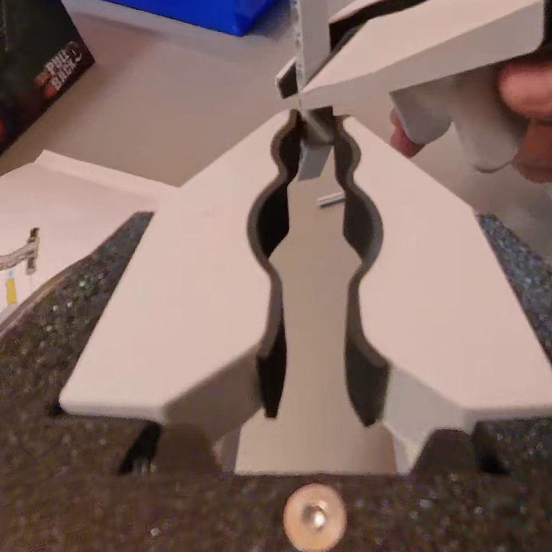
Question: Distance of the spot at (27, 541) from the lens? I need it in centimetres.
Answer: 5.7 cm

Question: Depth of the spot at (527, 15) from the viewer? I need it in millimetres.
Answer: 110 mm

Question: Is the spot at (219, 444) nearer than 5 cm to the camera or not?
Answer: nope

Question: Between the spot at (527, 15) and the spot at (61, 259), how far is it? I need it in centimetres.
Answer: 22.4 cm

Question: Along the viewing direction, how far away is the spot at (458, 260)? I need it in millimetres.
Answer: 85 mm

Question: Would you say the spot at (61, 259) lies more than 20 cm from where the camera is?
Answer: yep

